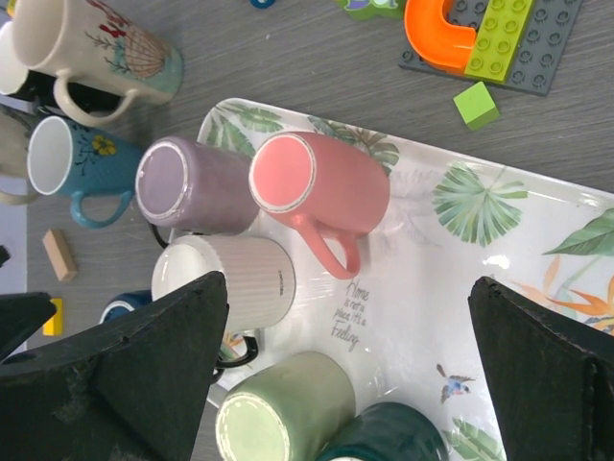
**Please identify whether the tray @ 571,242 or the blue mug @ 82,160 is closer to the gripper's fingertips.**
the tray

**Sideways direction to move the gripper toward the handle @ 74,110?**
left

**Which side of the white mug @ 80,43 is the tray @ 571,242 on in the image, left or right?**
right

